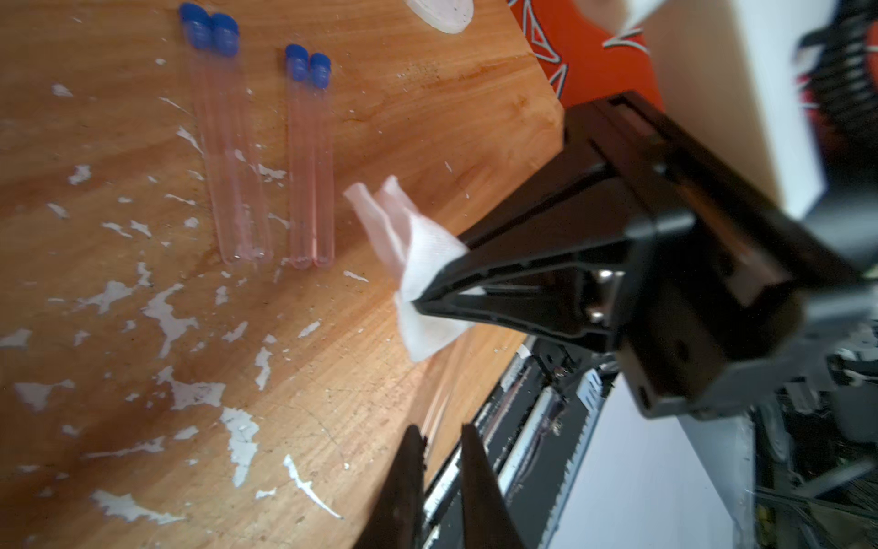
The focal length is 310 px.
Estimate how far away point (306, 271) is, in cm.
21.1
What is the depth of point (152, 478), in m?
0.148
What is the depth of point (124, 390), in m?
0.150
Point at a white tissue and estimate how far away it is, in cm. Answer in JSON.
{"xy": [413, 244], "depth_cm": 11.0}
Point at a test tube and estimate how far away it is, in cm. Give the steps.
Pixel: (300, 109)
Edge pixels: (299, 45), (303, 268)
Size in the image = sqrt((303 - 299)^2 + (268 - 45)^2) = 223 px
True size ≈ 16.4 cm
Distance from the camera = focal length * true size / size in the image = 310 * 16.4 / 223 = 22.8 cm
